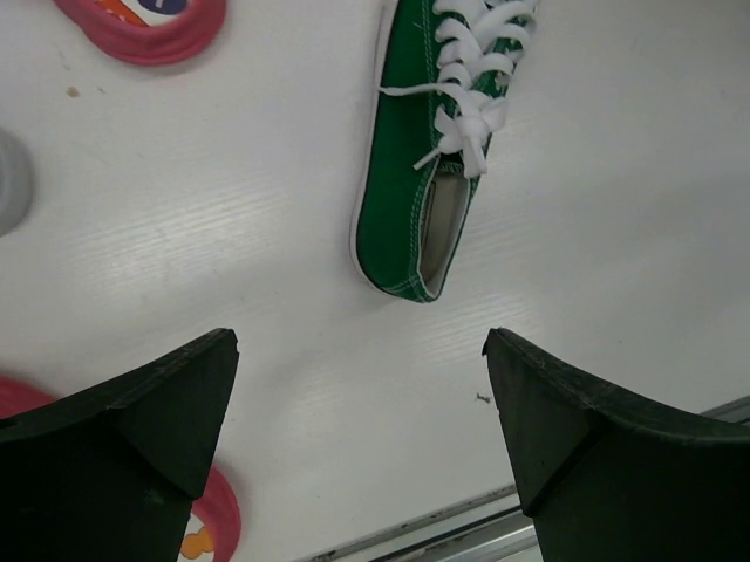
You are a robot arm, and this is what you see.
Sweeping the red-pink flip-flop seen at (113, 26) away from the green sneaker seen at (449, 53) means moving it which way in the image, left or right?
=> left
If the box drawn around the red-pink flip-flop seen at (113, 26) is expanded until it covers the green sneaker seen at (449, 53) too, which vertical edge of the box stays where it was, the left or right one?
=> left
